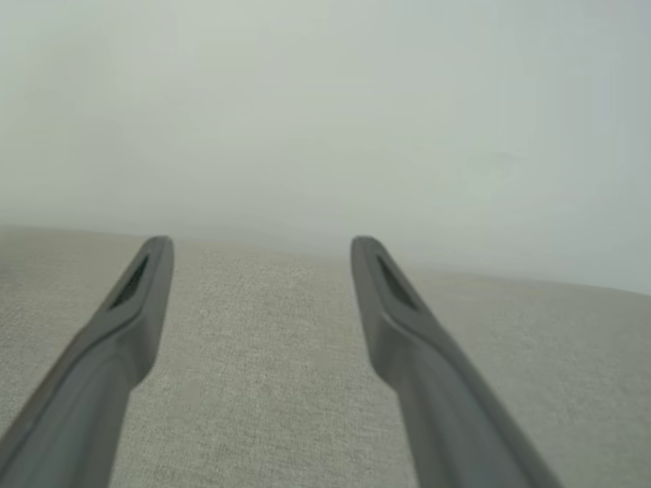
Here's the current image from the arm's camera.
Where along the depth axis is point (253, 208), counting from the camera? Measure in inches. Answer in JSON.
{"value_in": 24.4}
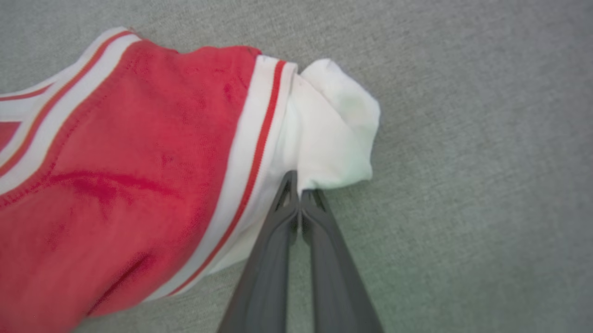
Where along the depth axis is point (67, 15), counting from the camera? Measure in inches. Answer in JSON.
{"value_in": 5.1}
